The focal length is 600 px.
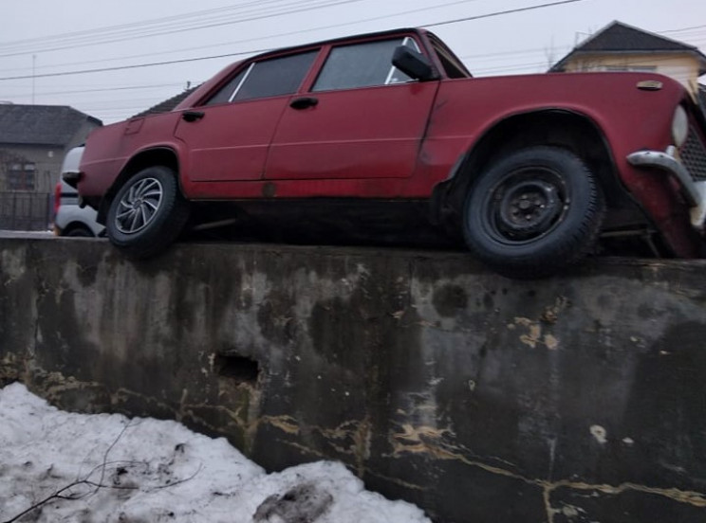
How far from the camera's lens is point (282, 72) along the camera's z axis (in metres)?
4.54

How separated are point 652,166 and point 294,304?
2209mm

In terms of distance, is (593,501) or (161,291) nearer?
(593,501)

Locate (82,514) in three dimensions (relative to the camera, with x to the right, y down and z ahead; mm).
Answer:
(-1572, 1473, 3502)

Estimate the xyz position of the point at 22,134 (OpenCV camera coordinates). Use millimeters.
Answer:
(-22622, -8731, 41281)

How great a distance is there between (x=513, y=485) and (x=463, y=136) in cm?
190

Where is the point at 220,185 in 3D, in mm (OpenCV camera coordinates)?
(-934, -539, 4258)

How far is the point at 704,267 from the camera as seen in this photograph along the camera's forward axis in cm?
275

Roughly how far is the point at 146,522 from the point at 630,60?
69.9 ft

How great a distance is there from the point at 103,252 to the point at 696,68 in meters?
21.3

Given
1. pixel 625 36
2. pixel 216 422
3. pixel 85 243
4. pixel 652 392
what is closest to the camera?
pixel 652 392

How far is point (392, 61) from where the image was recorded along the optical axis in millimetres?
3566

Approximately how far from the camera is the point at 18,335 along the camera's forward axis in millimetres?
5238

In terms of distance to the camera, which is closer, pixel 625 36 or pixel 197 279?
pixel 197 279

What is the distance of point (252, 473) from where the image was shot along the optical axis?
3.85 m

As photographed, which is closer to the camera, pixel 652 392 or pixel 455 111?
pixel 652 392

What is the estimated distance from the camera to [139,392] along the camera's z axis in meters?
4.54

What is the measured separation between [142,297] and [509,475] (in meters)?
2.92

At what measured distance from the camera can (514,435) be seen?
10.3 feet

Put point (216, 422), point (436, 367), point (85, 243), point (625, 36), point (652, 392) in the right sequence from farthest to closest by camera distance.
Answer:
point (625, 36), point (85, 243), point (216, 422), point (436, 367), point (652, 392)

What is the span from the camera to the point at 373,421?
3584mm

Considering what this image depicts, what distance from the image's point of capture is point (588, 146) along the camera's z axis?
3223 mm

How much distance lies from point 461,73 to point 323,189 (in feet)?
5.18
